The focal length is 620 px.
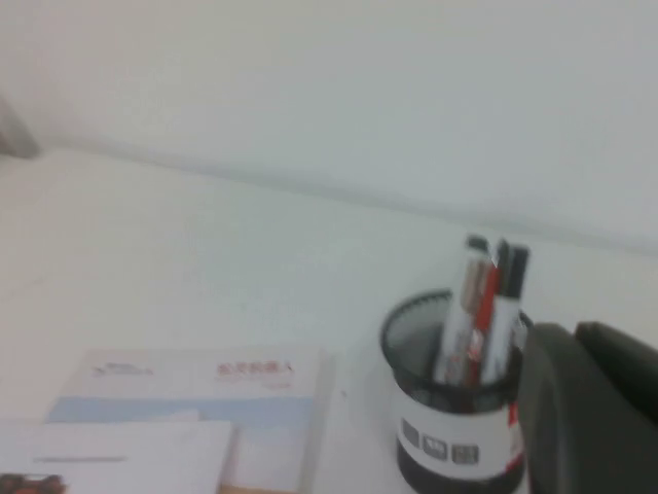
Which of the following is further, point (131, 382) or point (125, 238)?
point (125, 238)

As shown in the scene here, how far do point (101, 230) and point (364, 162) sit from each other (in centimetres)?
32.8

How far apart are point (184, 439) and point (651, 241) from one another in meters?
0.461

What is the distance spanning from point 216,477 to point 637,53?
463mm

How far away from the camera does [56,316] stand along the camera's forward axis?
23.88 inches

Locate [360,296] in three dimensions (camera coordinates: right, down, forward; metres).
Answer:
(0.038, 0.041, 0.594)

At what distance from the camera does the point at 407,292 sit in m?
0.592

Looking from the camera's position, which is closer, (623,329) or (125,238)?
(623,329)

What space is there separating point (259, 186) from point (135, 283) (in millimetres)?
237

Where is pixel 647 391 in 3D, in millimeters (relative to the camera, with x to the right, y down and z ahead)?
(47, 20, 90)

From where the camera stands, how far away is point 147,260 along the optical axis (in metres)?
0.685

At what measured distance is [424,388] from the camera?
1.151 ft

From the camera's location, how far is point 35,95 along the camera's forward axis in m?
0.885

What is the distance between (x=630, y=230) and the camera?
60.1 centimetres

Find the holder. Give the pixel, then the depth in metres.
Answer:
(452,413), 0.350 metres

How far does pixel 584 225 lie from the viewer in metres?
0.621

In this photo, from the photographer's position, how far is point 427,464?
381mm
